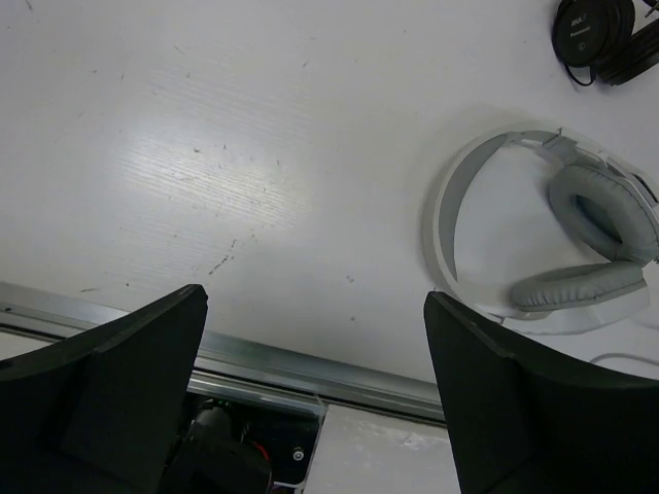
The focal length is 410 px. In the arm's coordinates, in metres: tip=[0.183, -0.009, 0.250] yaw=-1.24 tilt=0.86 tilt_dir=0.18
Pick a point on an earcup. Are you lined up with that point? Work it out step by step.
Earcup: pixel (593, 283)
Where the gripper would land if lowered straight down: (281, 259)
Gap right in the picture ≈ 0.264 m
Gap up in the picture ≈ -0.018 m
Picture right, in the arm's axes = (cos(yaw), sin(yaw)) = (cos(-1.24), sin(-1.24)) = (0.325, -0.946)
Picture up, in the arm's axes = (-sin(yaw), cos(yaw)) = (0.946, 0.325)
Move = gap right * picture right + gap up * picture up = 0.264 * (0.325, -0.946) + (-0.018) * (0.946, 0.325) = (0.069, -0.256) m
Target = tip + move = (0.183, -0.009) + (0.069, -0.256) = (0.252, -0.265) m
Distance to move = sqrt(0.069^2 + (-0.256)^2) = 0.265 m
Lined up (within 0.02 m)? 0.265 >= 0.02, so no
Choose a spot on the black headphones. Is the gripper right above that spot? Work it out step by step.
Black headphones: pixel (593, 38)
Where the gripper would land if lowered straight down: (281, 259)
Gap right in the picture ≈ 0.291 m
Gap up in the picture ≈ 0.211 m
Picture right, in the arm's axes = (cos(yaw), sin(yaw)) = (cos(-1.24), sin(-1.24)) = (0.325, -0.946)
Picture up, in the arm's axes = (-sin(yaw), cos(yaw)) = (0.946, 0.325)
Move = gap right * picture right + gap up * picture up = 0.291 * (0.325, -0.946) + 0.211 * (0.946, 0.325) = (0.294, -0.207) m
Target = tip + move = (0.183, -0.009) + (0.294, -0.207) = (0.477, -0.216) m
Distance to move = sqrt(0.294^2 + (-0.207)^2) = 0.360 m
Lined up (within 0.02 m)? 0.360 >= 0.02, so no
